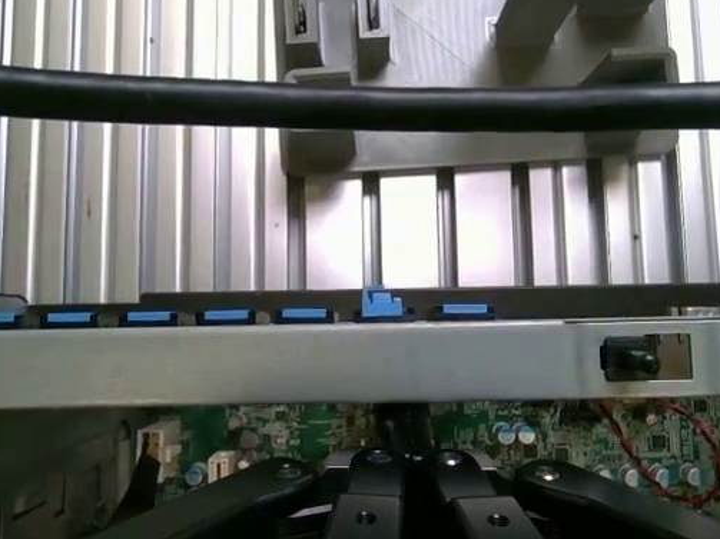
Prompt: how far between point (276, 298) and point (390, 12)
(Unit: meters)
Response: Close to 0.163 meters.

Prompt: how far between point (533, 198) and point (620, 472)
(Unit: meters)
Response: Close to 0.141 meters.

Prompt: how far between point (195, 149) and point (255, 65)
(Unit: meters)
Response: Close to 0.056 meters.

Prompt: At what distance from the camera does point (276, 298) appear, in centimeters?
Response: Around 27.8 centimeters.

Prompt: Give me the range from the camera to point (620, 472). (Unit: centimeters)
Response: Depth: 26.0 centimeters.

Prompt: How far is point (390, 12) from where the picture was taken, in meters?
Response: 0.300 meters from the camera.

